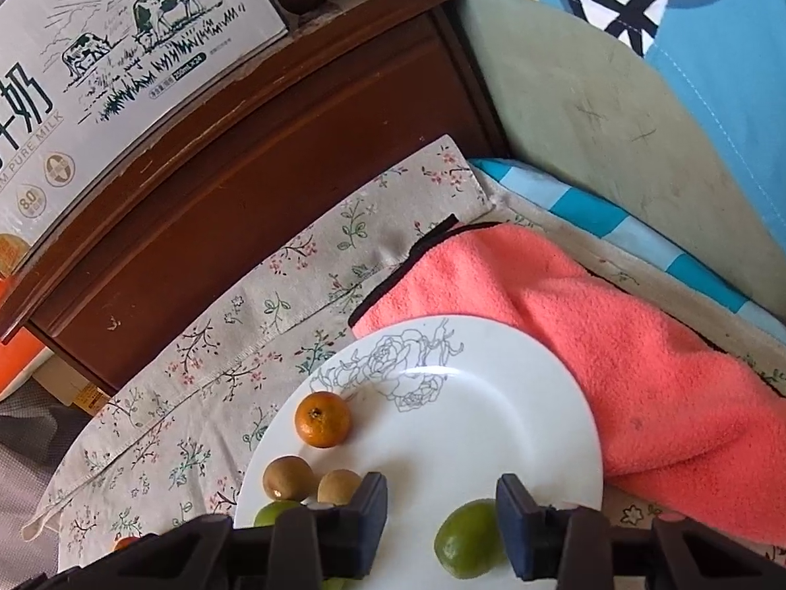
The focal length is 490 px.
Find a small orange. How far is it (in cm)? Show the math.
Position in the image: (320, 418)
Endpoints: (322, 391), (322, 447)
Span in pixels = 447 - 391 = 56 px
Physical span ≈ 3.0 cm
Depth = focal length × physical span / span in pixels = 490 × 3.0 / 56 = 26.2 cm
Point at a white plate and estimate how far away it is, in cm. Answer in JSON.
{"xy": [456, 403], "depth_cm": 25.0}
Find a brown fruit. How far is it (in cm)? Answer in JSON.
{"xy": [332, 486], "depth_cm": 22.7}
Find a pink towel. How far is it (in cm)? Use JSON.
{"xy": [694, 433], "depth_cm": 16.9}
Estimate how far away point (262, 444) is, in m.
0.287
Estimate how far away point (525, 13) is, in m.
0.248
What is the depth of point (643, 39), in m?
0.176
